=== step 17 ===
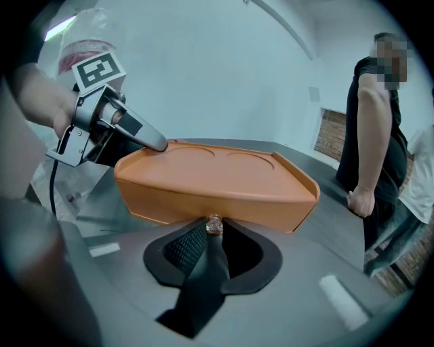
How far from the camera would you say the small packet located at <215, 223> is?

4.1 inches

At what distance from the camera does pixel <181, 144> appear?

7.3 inches

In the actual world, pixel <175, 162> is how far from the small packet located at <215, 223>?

3.5 inches

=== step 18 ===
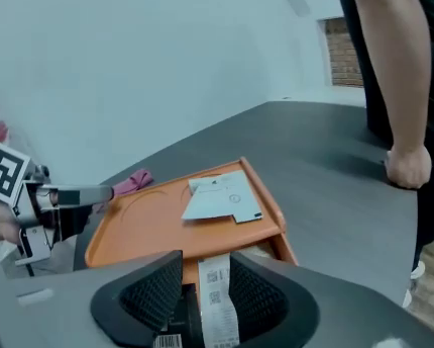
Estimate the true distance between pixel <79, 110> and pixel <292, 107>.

37.1 inches

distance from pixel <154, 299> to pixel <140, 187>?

15.0 inches

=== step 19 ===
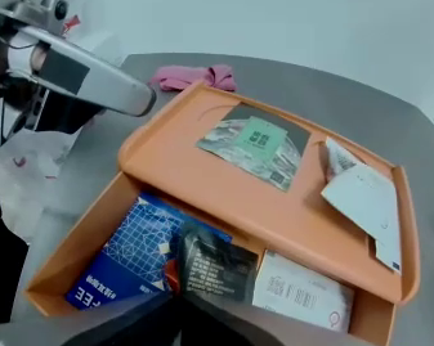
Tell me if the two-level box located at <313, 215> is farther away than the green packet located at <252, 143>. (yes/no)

No

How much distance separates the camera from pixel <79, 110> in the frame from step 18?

16.6 inches

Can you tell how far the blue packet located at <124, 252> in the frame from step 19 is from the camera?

5.6 inches

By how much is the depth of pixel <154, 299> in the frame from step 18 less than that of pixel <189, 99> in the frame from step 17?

16.7 inches

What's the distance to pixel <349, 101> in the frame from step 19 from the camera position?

18.0 inches

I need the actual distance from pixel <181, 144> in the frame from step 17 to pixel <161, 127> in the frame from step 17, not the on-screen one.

17.2 inches

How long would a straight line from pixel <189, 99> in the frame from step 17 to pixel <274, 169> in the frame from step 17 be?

22.7 inches

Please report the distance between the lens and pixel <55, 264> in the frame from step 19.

3.7 inches

